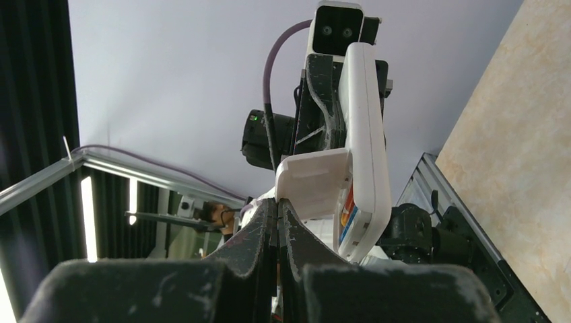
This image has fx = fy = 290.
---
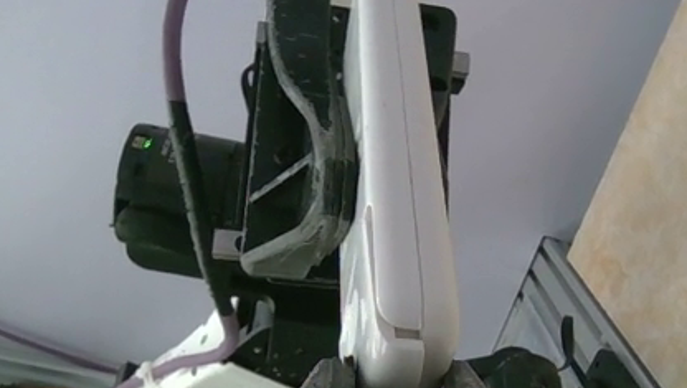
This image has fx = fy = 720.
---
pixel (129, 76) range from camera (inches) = 27.9
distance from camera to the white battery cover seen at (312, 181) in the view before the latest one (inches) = 5.4
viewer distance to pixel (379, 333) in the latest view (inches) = 4.8
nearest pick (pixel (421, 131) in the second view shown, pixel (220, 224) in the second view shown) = pixel (421, 131) in the second view shown
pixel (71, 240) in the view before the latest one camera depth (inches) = 109.8
